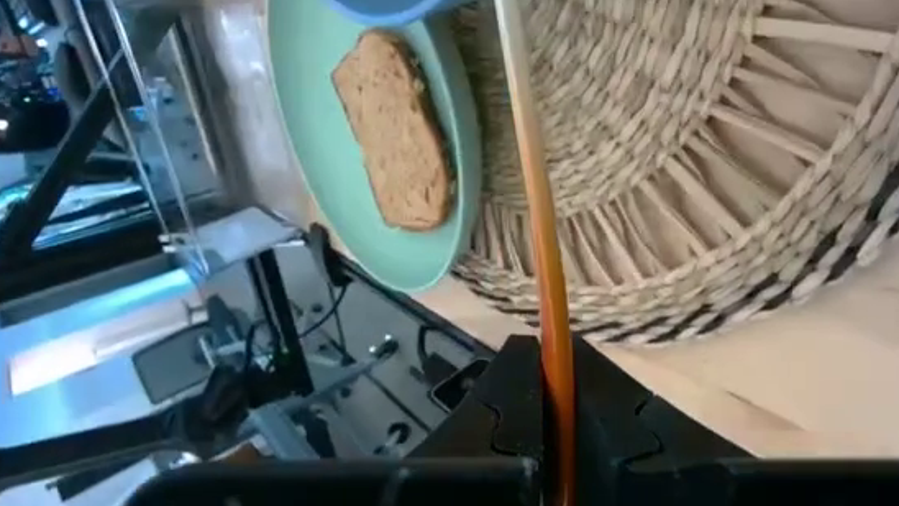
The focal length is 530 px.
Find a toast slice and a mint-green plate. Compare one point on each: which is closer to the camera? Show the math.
Toast slice: at (378, 79), depth: about 28.5 cm
Mint-green plate: at (407, 258), depth: about 32.2 cm
Comparison: 28.5 < 32.2
Answer: toast slice
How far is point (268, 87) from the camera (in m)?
0.46
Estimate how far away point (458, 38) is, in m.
0.25
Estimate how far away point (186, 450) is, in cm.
63.9
